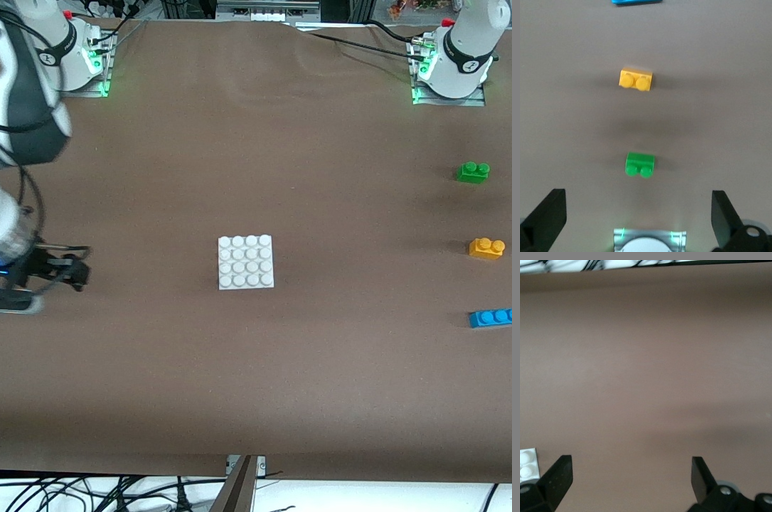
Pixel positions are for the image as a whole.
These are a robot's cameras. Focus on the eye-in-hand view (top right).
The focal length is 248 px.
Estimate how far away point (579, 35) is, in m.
0.500
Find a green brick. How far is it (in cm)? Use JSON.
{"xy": [640, 165], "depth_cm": 54.7}
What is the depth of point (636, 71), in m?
0.516
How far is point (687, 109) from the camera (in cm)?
54.8
